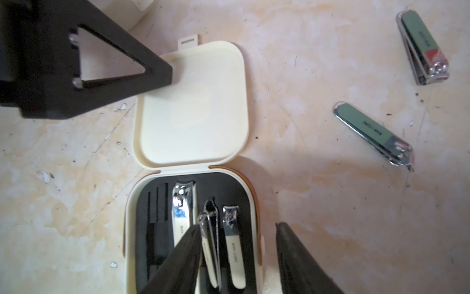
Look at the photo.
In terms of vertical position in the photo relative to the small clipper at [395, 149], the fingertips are further down.
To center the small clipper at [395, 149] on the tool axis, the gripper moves 11.0 centimeters to the right and 3.5 centimeters up.
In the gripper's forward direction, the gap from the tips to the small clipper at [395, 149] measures 3.8 centimeters.
